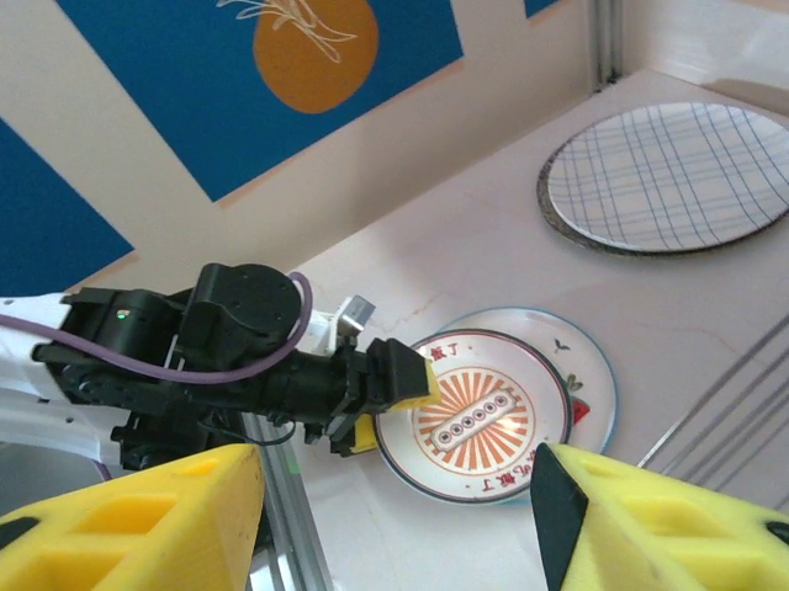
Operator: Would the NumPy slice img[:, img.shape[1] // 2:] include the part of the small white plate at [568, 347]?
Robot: yes
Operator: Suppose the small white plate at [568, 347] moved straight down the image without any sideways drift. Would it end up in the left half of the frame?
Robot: no
